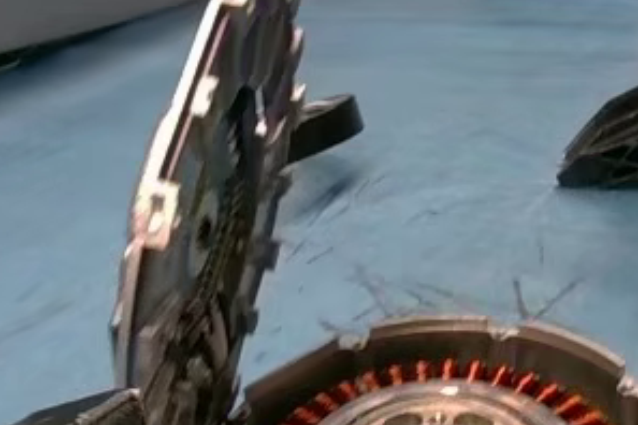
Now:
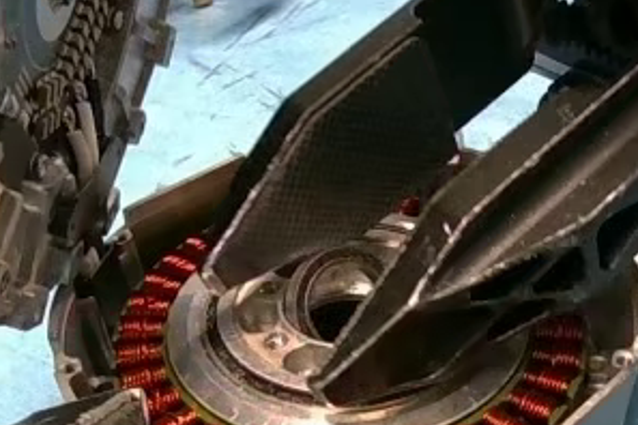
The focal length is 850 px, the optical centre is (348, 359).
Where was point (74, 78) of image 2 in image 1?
[209, 297]
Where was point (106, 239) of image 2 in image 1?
[230, 415]
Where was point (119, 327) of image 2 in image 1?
out of view
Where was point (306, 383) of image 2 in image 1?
out of view
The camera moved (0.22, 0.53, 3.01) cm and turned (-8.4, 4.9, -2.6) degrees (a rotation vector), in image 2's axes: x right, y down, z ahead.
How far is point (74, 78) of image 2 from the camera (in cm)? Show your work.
In image 1: (209, 297)
Lens distortion: small
Without the rotation = (209, 297) rotated by (8.4, -4.9, 2.6) degrees = (135, 159)
Shift in y = 159 - 78 = 81 px
Pixels from centre = 159 - 359 = -200 px
Depth = (focal length × move down - pixels from centre × move ahead) / shift = (850 × 0.53 - (-200) × 3.01) / 81 = (450.5 - (-602)) / 81 = 1052.5 / 81 = 13.0 cm
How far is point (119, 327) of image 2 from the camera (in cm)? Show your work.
In image 1: out of view, so can't triangulate
Depth by eye ≈ 14.0 cm
